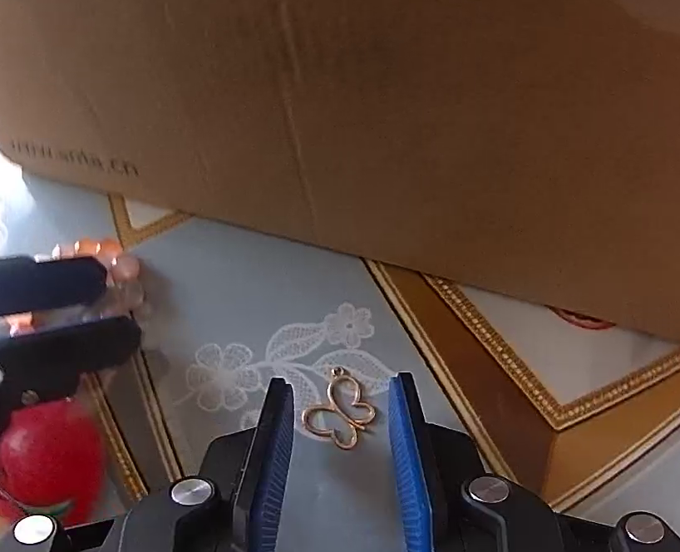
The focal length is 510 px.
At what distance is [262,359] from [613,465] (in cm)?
15.2

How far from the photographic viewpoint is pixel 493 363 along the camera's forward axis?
0.200 m

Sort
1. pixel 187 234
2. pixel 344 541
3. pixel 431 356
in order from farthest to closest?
pixel 187 234
pixel 431 356
pixel 344 541

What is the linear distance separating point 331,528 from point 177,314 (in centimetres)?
11.9

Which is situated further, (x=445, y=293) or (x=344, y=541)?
(x=445, y=293)

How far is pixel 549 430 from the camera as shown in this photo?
0.182 meters

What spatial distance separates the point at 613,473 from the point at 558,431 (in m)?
0.030

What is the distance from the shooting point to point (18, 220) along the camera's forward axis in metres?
0.273

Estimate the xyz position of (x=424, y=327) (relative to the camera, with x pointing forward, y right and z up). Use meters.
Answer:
(0.213, 0.036, -0.022)

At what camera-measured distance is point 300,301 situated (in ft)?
0.743

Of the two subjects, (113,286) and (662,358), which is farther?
(113,286)

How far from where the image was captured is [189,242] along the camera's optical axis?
25.0 cm

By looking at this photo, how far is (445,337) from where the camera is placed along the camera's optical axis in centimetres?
20.9

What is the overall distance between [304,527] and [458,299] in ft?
0.376

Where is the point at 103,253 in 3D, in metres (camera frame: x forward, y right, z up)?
(0.241, -0.120, 0.011)

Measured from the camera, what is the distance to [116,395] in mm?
213

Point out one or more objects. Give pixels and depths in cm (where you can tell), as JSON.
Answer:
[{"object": "box", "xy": [412, 98]}, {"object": "thin pendant", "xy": [340, 414], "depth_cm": 20.0}]

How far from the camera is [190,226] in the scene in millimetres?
255
